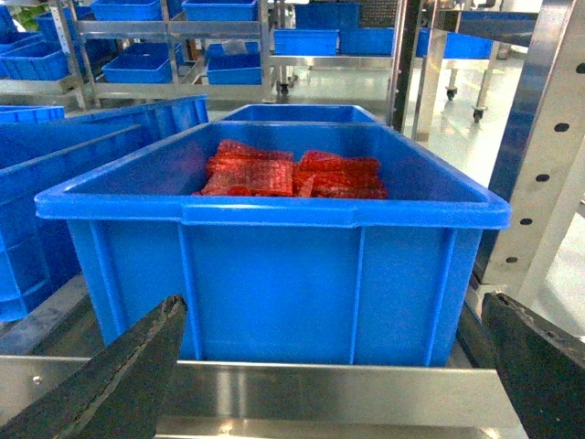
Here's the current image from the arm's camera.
<question>Approach-axis distance from fingertips to the blue bin @ (285, 279), please.
[a] 29.0 cm [b] 52.4 cm [c] 8.9 cm [d] 16.1 cm</question>
<answer>d</answer>
<question>how far sideways is the blue bin @ (285, 279) from the tool tip
[a] 2.2 cm left [b] 2.2 cm right</question>
<answer>a</answer>
